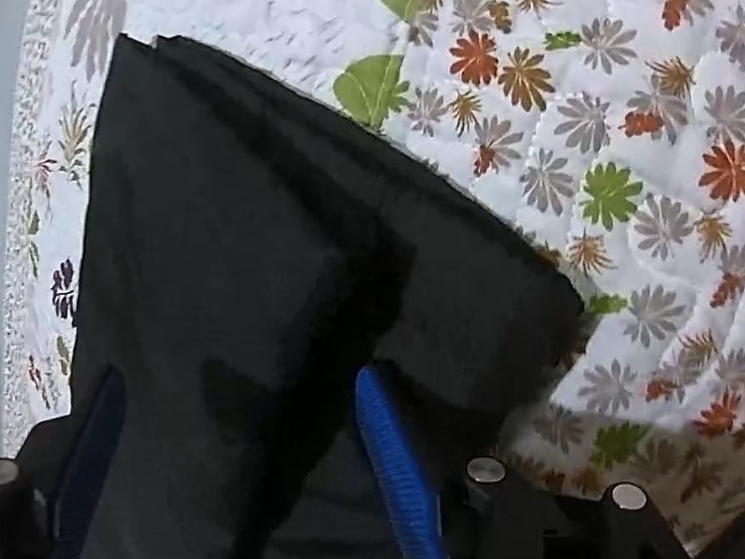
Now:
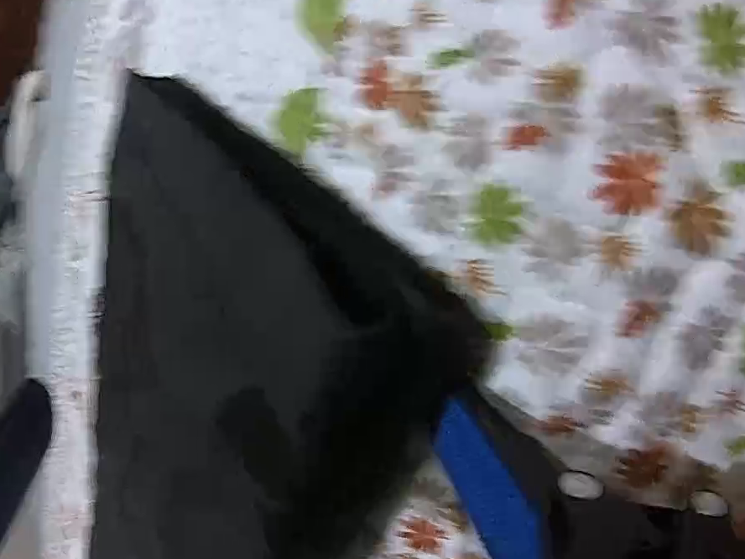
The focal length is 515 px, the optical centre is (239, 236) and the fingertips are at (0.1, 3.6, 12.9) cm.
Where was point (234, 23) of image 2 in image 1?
out of view
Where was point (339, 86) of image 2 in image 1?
[428, 56]
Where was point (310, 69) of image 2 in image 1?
[387, 35]
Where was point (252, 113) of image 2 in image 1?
[309, 78]
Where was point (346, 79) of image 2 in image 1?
[438, 49]
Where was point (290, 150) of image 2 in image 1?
[368, 119]
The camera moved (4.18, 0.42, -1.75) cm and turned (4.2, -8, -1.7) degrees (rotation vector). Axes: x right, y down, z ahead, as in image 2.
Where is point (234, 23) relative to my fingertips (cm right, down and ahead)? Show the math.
Same point in image 1: out of view, so can't triangulate
Depth ≈ 20.9 cm
Right of the camera ≈ -0.2 cm
Down from the camera ≈ -9.2 cm
From the fingertips = (right, down, depth) - fingertips = (-0.2, -9.2, 20.9) - (0.1, 3.6, 12.9) = (-0.3, -12.8, 8.0) cm
Between the fingers? no
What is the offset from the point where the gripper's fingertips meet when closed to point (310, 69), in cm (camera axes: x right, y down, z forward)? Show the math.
Same point in image 1: (387, 35)
Lens distortion: noticeable, but triangulation still works here
Corrected for the turn = (387, 35) rotated by (-4.2, 8, 1.7) degrees = (469, 74)
Disparity in x = 469 - 310 = 159 px
Pixels from centre = 469 - 239 = 230 px
Depth = (focal length · move right - pixels from centre · move ahead) / disparity = (515 · 4.18 - 230 · (-1.75)) / 159 = (2152.7 - (-402.5)) / 159 = 2555.2 / 159 = 16.1 cm
Right of the camera ≈ 2.3 cm
Down from the camera ≈ -5.4 cm
From the fingertips = (right, down, depth) - fingertips = (2.3, -5.4, 16.1) - (0.1, 3.6, 12.9) = (2.2, -9.0, 3.2) cm
Between the fingers? no
